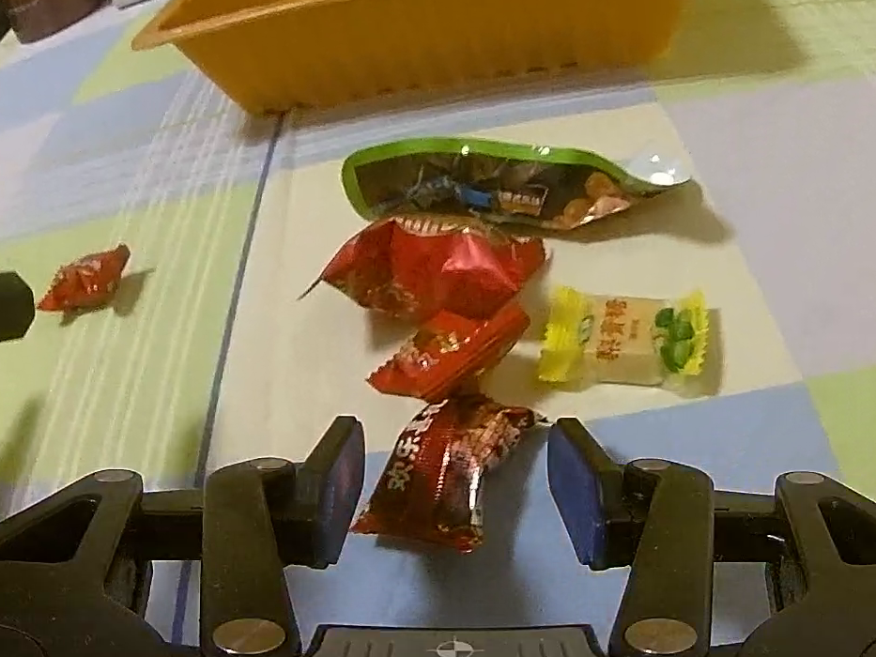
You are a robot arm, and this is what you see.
> Which side of the smaller red candy at [448, 353], right or left in the image, would need padding to protect it from a sideways knock against the yellow-ended pale candy at [630, 342]?
Right.
> If the image is read out row by row starting from the top, is the smaller red candy at [448, 353] reached after the green-edged pouch?
Yes.
> Suppose the robot spins its wrist half a turn around the camera's viewing axis. Would the yellow-ended pale candy at [630, 342] then appear right or left of the smaller red candy at [448, 353]?
Left.
> Ranked by vertical place in the image, with rank 1 nearest the top edge, which of the yellow-ended pale candy at [630, 342] or the green-edged pouch has the higher-numbered rank?
The yellow-ended pale candy.
